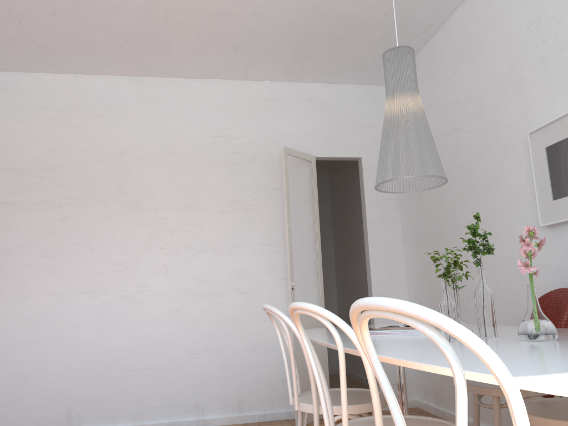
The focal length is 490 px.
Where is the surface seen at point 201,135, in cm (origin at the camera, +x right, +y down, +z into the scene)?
(-72, -74, 425)

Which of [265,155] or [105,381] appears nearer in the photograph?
[105,381]

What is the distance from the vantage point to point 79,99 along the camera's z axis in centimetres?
412

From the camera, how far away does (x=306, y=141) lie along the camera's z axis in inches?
174

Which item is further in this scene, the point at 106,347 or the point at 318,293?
the point at 318,293

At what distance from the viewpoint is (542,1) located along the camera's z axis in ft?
8.67

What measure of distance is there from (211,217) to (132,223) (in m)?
0.64

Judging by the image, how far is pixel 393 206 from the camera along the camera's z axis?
4.46 meters

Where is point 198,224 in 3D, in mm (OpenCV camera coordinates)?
(-712, 28, 4115)

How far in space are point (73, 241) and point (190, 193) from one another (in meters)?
1.00

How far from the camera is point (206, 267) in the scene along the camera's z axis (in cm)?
407

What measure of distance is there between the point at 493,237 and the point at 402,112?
1490mm

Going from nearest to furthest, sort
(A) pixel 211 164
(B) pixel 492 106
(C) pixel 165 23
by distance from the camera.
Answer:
1. (B) pixel 492 106
2. (C) pixel 165 23
3. (A) pixel 211 164

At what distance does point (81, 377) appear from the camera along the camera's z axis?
12.3ft

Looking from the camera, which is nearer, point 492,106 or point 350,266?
point 492,106

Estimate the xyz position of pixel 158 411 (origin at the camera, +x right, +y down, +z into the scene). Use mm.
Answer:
(-973, 1474, 3810)

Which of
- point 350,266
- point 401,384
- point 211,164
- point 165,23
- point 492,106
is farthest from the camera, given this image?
point 350,266

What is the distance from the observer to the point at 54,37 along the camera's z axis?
3.58m

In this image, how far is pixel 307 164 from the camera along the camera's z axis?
429cm

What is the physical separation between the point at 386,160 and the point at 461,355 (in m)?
0.97

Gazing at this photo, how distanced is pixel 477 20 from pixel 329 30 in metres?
1.03

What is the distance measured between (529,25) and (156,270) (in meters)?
3.09

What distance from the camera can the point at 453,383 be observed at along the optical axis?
11.9 feet
